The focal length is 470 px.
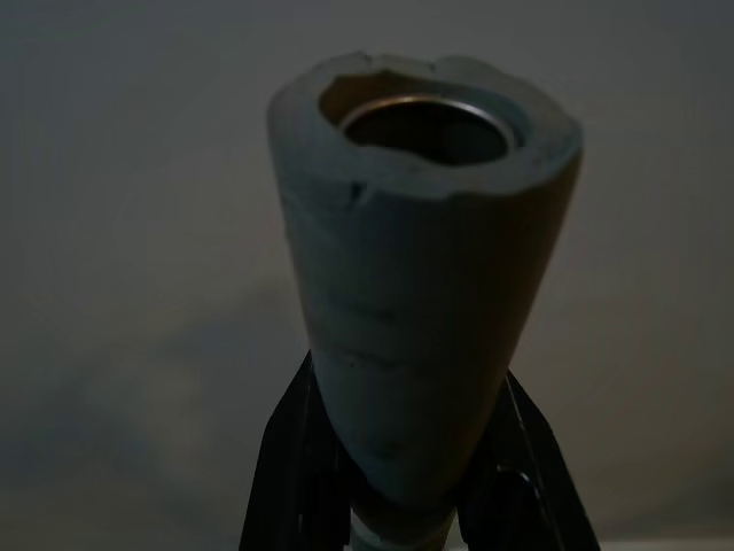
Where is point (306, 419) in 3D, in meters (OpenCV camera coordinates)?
(-0.009, 0.021, 0.067)

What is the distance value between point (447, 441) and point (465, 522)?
0.055ft

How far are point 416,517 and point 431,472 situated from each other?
14mm

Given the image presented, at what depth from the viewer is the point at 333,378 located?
6.3 cm

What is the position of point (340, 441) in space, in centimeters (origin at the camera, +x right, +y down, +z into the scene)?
(-0.4, 2.4, 6.7)

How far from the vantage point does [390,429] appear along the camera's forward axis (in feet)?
0.204

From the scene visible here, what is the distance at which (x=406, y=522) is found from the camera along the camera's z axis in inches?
3.02

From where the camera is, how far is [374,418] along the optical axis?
6.2 cm

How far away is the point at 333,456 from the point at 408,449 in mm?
11

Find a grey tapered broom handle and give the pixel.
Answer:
(424,287)

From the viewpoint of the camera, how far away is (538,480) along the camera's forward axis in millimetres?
64

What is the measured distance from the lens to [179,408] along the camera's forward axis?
0.304 meters

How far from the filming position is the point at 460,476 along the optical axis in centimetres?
7.1

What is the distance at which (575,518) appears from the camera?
0.062 m
